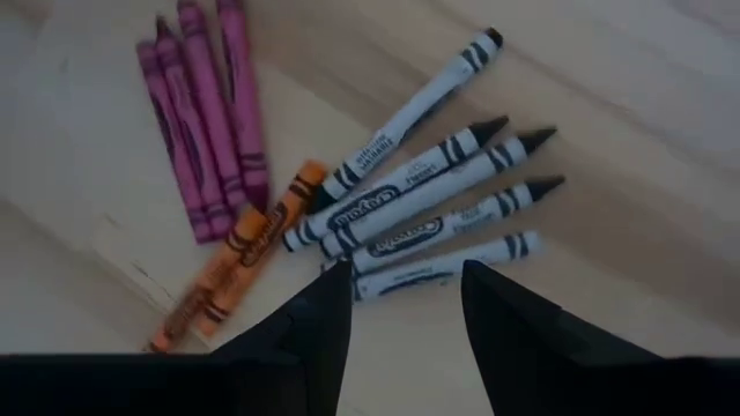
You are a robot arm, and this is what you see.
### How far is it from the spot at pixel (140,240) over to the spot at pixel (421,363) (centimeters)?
13 cm

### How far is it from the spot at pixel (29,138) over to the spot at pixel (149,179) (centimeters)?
6 cm

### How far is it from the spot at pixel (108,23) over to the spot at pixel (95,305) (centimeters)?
12 cm

